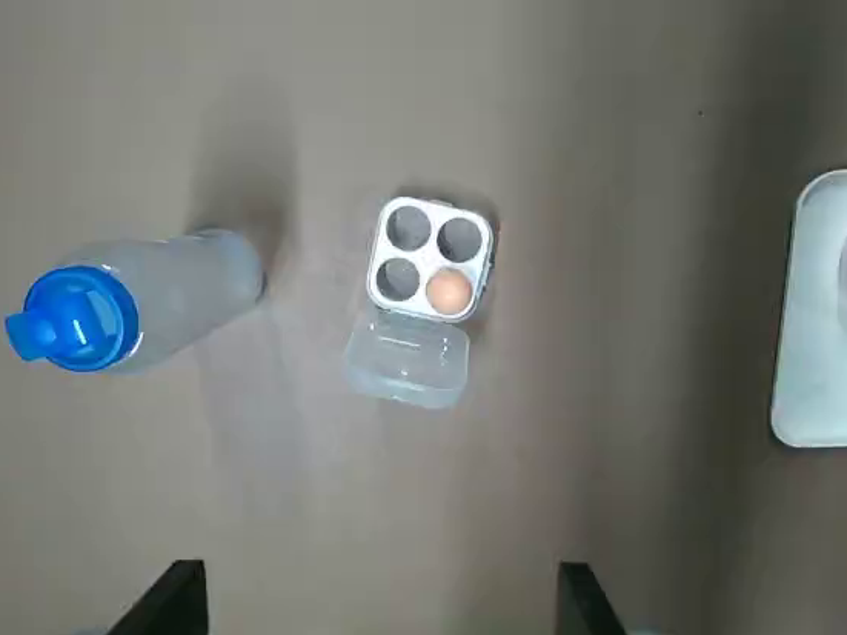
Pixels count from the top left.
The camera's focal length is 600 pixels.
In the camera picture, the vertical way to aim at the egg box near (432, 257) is up.
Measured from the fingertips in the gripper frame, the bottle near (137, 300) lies 7 inches to the left, 3 inches up and 9 inches forward.
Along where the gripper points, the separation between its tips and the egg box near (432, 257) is 16 inches.
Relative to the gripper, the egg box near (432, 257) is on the right.
